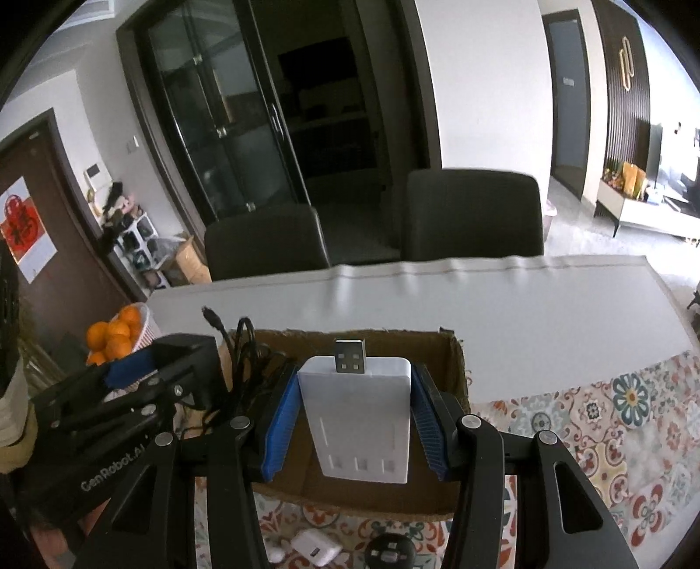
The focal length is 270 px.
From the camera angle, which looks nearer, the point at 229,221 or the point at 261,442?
the point at 261,442

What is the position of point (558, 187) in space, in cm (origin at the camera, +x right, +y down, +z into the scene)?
(227.7, -126.5, 216.8)

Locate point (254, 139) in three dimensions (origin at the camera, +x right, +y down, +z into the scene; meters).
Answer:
(-0.534, -0.865, 1.185)

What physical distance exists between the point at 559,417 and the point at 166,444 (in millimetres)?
393

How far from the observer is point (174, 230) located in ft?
4.94

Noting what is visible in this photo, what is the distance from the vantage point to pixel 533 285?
16.36 inches

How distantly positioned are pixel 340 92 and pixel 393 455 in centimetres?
305.1

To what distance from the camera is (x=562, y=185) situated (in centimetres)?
220.1

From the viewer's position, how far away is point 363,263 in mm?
1704

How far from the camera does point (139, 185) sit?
1250 mm

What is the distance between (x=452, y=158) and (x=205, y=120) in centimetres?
133.9

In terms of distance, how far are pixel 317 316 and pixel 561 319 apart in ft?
1.41

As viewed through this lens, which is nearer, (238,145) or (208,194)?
(238,145)

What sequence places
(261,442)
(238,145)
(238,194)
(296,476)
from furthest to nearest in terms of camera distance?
(238,194) > (238,145) > (296,476) > (261,442)

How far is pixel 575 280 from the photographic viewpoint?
15.61 inches

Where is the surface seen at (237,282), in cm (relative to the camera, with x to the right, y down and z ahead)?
(-28.1, -4.5, 60.9)

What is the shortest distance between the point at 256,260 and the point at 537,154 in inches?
52.61

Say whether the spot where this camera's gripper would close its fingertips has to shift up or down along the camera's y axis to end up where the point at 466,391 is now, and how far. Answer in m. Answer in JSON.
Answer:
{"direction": "down", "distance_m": 0.027}

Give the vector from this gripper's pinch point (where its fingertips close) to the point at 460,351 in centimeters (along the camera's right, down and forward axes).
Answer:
(8.2, 0.3, 6.9)

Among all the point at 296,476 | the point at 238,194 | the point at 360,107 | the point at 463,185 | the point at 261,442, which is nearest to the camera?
the point at 261,442

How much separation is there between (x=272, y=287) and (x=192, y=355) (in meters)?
0.45

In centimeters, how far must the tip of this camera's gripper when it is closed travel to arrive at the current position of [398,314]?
32.0

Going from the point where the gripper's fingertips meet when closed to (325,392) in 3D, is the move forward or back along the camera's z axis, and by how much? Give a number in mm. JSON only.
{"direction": "back", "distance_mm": 21}

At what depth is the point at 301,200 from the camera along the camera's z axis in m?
1.43

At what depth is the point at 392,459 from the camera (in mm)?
110

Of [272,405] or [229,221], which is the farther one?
[229,221]

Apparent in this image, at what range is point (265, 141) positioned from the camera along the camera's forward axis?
1.19m
